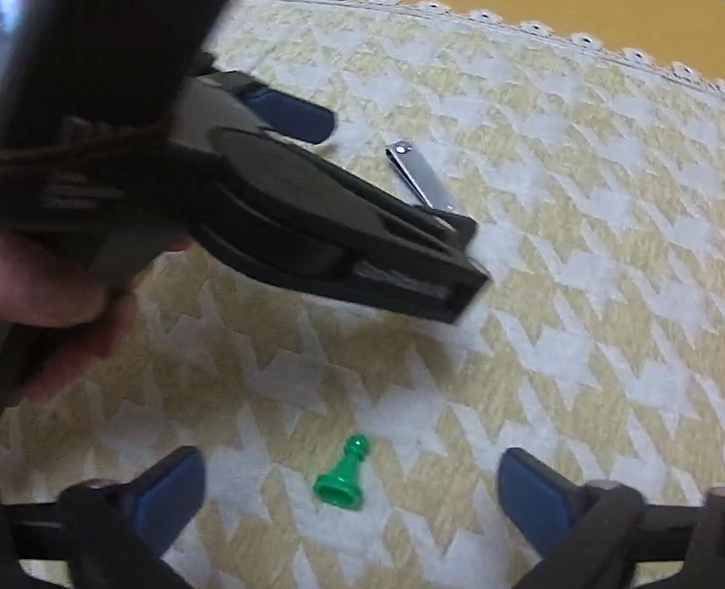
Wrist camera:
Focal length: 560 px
Less than 100 millimetres from the camera: is that where the clipper at (417, 176) is? Write 1 for yes and 0 for no. -> 0
Let me know the depth of the green chess pawn at (342, 474). (Unit: mm) -> Approx. 179 millimetres.
Guess how far point (334, 585) is from the lens. (Unit: mm) -> Approx. 164 millimetres.
Please tell me the depth of point (173, 294) as seen from the camera. (Unit: mm) -> Approx. 228 millimetres.
what is distance of point (604, 384) to the camera
(Unit: mm) -> Approx. 198 millimetres.
What's the depth of point (258, 154) in this frame (mm)? -> Approx. 134 millimetres.
how far away is point (228, 151) from the camera in this shot
(Unit: mm) -> Approx. 126 millimetres.
How much distance lies between the green chess pawn at (342, 474) and the clipper at (417, 176), point to point (mm)? -> Approx. 135 millimetres.
